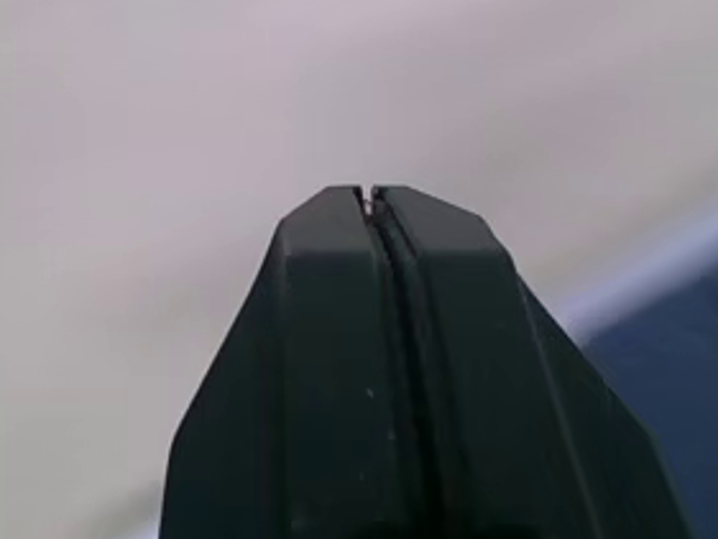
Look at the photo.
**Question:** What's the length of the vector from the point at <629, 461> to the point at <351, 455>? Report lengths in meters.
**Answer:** 0.018m

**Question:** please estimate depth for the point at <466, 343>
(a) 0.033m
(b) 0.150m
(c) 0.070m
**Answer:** (c)

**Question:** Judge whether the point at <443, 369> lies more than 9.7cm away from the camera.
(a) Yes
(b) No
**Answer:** (b)

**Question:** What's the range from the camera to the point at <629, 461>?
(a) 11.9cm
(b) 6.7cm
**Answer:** (b)

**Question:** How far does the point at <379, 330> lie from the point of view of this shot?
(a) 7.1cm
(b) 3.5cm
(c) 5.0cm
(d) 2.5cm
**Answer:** (a)

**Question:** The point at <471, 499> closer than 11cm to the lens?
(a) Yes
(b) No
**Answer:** (a)

